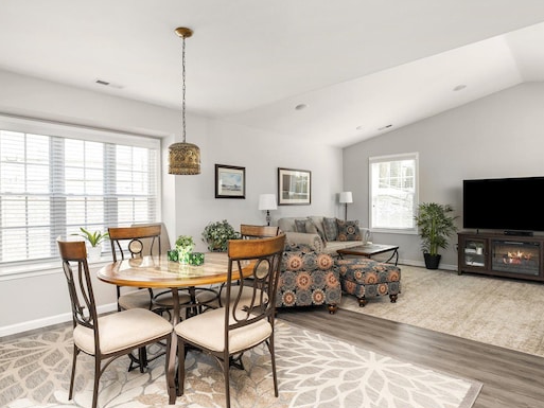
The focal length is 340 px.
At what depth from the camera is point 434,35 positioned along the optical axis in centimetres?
270

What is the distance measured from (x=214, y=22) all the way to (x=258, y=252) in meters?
1.70

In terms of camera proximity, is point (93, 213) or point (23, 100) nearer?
point (23, 100)

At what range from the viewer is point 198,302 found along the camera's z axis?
275 centimetres

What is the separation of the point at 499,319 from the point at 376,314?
129 centimetres

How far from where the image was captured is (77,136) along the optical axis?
388 cm

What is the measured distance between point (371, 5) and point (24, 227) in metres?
3.88

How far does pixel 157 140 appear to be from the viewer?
466cm

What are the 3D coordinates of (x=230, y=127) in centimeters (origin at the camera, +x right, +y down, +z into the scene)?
(-66, -121, 534)

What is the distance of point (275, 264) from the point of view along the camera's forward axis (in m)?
2.34

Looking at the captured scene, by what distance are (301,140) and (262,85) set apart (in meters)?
3.11

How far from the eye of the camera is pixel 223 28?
2.51 metres

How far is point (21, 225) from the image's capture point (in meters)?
3.51

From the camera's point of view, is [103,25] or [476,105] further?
[476,105]

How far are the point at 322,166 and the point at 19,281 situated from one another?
5.64 m

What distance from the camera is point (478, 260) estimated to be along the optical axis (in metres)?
5.80

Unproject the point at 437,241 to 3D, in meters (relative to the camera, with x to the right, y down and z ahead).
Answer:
(3.06, 0.69, 6.31)

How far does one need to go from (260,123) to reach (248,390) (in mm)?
4260

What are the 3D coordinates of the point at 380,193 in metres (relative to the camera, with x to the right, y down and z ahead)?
(2.34, -0.23, 7.38)

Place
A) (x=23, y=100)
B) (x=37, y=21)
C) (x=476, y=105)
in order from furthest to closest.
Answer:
(x=476, y=105) > (x=23, y=100) > (x=37, y=21)

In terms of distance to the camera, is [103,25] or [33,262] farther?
[33,262]

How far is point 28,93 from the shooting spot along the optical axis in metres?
3.25

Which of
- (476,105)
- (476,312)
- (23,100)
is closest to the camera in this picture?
(23,100)
